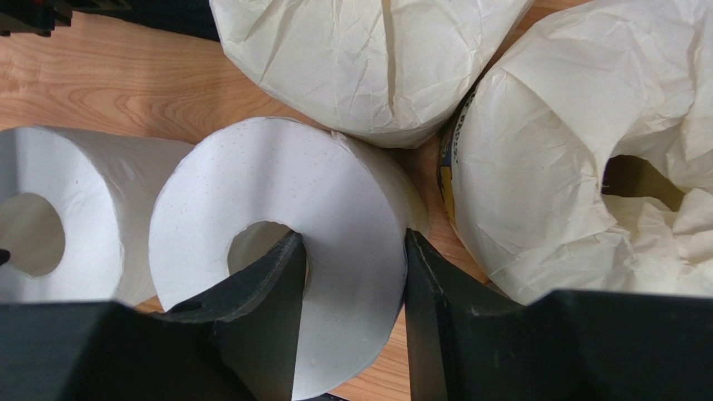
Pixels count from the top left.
> I'd like the distance from the camera to pixel (494, 293). Measure in centimetres. Digits only.
8.3
> Find the real distance, not the image one, between pixel (182, 122) and pixel (516, 266). Measure in centimetres. Digits only.
23.6
> What's the depth to pixel (419, 99) (centimetres)? Digits only.
11.2
> distance from pixel (255, 35) to pixel (101, 86) (centimetres)? Digits only.
21.8
> How much further from the lens than pixel (516, 266) is pixel (182, 122) (centimetres)? Digits only.
14.6
> Which of these two is further from the camera: pixel (101, 86), pixel (255, 35)?
pixel (101, 86)
